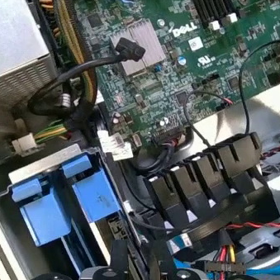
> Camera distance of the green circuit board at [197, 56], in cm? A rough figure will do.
approx. 35 centimeters
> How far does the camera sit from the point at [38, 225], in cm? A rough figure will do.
approx. 18 centimeters
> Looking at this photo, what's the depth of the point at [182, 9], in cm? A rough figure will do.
approx. 35 centimeters
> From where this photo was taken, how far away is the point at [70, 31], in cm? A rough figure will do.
approx. 24 centimeters
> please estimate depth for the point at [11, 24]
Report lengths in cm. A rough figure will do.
approx. 17 centimeters
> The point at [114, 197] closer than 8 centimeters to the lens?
no
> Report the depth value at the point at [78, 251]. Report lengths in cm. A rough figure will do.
approx. 23 centimeters
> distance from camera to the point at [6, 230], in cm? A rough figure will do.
approx. 19 centimeters
